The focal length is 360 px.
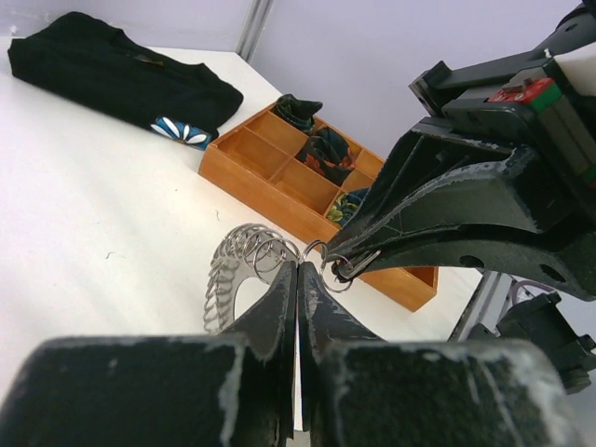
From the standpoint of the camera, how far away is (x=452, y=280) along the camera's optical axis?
1.917 feet

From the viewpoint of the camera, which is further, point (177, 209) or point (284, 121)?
point (284, 121)

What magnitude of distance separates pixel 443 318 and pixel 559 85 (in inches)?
18.61

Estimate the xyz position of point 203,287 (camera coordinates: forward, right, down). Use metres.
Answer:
(0.368, -0.102, 0.065)

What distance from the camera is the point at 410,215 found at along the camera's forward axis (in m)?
0.14

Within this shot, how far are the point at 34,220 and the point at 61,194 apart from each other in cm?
4.2

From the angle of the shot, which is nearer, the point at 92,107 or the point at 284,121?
the point at 92,107

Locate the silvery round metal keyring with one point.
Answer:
(244,250)

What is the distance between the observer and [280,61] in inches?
32.55

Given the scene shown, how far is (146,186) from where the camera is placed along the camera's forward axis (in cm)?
42.6

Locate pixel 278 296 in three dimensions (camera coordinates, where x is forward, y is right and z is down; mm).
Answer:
(103, -7, 21)

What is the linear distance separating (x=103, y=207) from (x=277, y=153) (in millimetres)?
239

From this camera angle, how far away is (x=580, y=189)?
0.292 feet

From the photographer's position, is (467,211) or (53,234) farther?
(53,234)

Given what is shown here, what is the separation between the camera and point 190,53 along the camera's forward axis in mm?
719

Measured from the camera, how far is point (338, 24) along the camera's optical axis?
720 mm

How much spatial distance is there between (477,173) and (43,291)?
0.34 metres

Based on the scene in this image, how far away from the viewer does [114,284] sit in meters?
0.33
